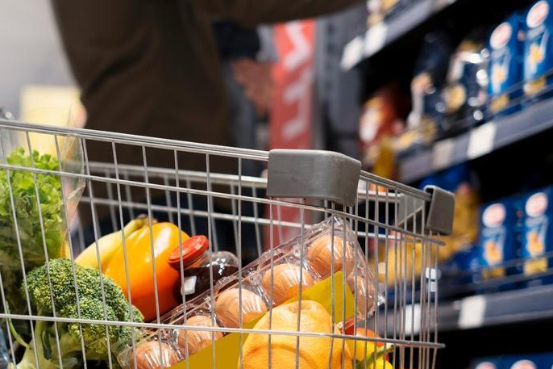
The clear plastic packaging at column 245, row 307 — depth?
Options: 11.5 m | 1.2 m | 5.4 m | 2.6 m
1.2 m
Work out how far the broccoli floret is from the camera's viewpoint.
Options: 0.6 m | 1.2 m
1.2 m
